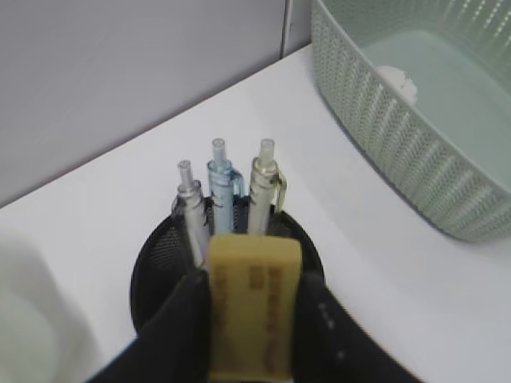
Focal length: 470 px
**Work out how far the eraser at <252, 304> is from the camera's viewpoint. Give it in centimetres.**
10.5 cm

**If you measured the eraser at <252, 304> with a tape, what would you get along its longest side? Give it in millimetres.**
35 mm

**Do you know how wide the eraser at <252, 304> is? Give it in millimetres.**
18 mm

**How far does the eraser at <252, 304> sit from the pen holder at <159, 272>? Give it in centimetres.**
11.5 cm

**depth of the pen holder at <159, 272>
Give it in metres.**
0.211 m

